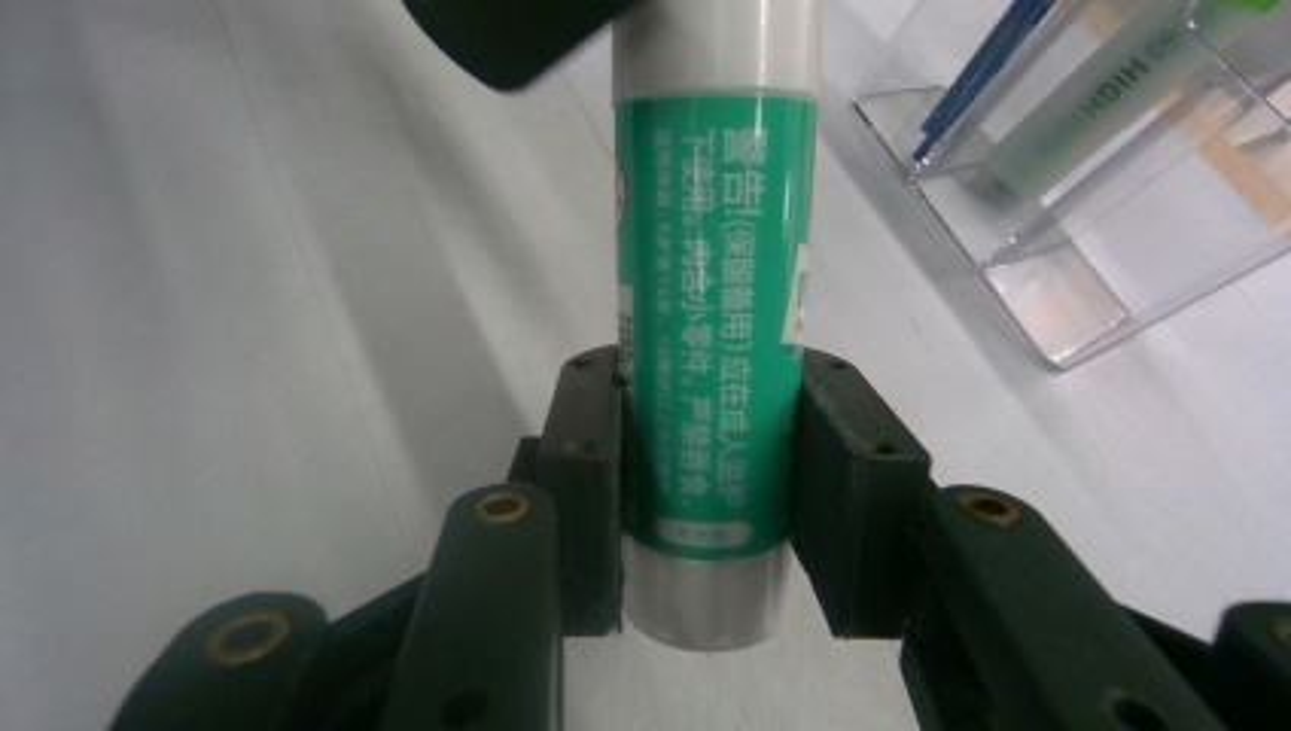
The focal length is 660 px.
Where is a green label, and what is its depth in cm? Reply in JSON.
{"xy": [714, 150], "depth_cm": 7.7}
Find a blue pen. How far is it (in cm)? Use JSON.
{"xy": [978, 68], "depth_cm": 21.6}
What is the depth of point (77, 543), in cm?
12.0
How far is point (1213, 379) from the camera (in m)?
0.239
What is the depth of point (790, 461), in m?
0.091
